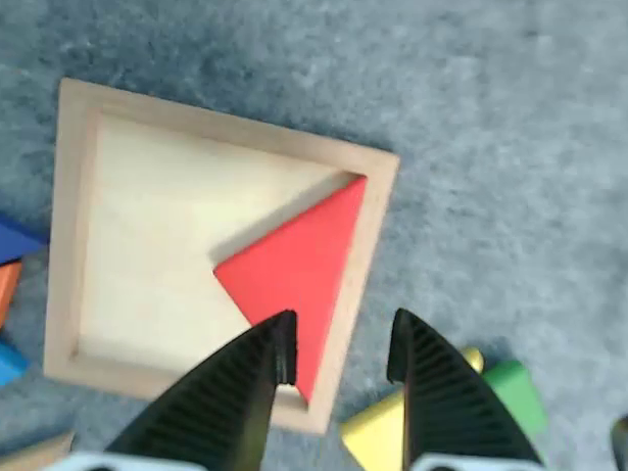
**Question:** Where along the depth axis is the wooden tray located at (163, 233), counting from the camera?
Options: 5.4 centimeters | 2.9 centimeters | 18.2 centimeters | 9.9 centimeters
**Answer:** 18.2 centimeters

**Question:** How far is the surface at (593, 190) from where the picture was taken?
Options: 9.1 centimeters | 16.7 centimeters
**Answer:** 16.7 centimeters

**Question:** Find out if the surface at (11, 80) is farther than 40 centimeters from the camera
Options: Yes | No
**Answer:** No

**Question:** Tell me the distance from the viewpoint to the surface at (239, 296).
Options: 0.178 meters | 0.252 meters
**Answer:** 0.178 meters

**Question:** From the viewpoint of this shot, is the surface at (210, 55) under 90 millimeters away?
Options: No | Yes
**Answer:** No

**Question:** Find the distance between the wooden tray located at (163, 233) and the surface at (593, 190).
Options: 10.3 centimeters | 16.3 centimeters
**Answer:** 16.3 centimeters

